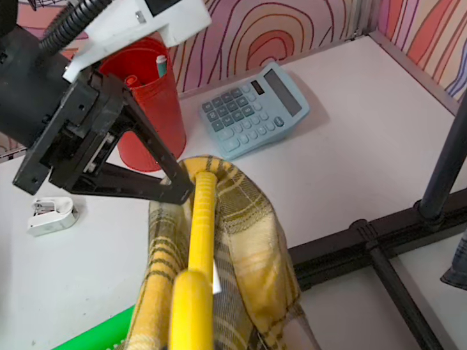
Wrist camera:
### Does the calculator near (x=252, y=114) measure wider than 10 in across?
nope

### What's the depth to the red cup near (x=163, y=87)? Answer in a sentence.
It's about 21.4 in away.

